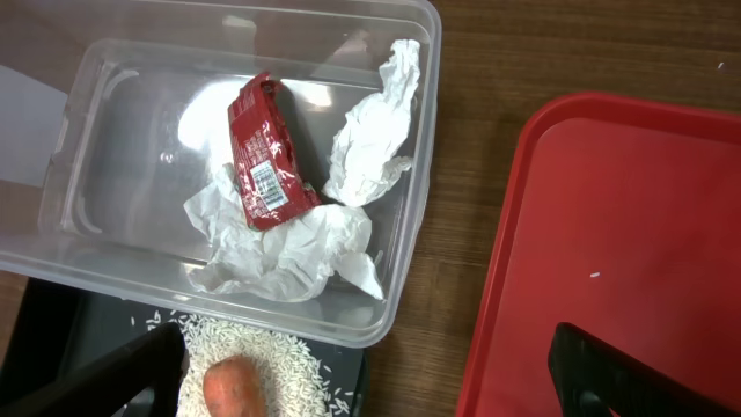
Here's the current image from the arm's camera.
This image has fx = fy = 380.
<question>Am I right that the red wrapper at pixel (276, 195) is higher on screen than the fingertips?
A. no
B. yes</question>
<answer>B.</answer>
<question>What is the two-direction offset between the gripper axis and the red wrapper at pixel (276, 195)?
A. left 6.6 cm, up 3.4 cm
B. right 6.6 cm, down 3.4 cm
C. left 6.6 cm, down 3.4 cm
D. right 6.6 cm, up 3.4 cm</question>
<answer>C.</answer>
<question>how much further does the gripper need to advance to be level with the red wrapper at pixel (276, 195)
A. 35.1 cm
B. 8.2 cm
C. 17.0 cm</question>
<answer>C.</answer>
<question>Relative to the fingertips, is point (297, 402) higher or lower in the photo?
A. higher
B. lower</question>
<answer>B.</answer>
